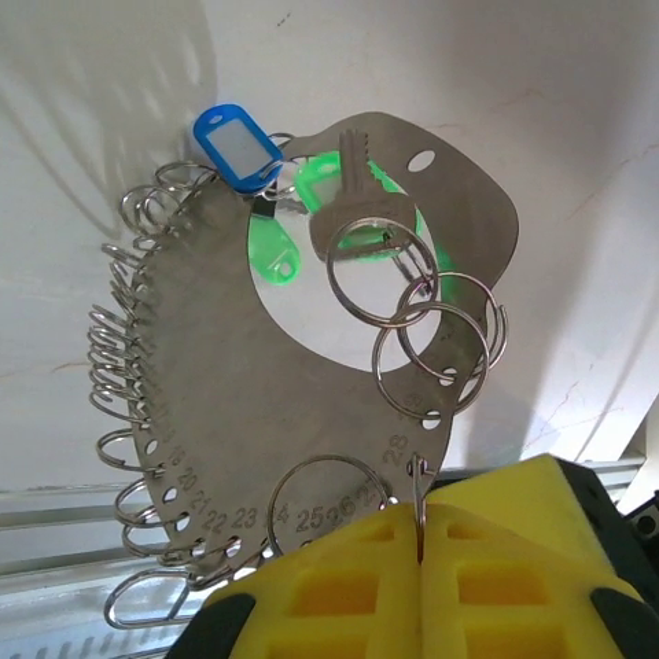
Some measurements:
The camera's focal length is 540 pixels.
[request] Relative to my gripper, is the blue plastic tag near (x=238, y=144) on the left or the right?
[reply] Left.
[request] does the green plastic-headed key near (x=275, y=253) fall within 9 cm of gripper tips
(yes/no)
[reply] No.
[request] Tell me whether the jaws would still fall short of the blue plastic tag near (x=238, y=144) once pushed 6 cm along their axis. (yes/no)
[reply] Yes.
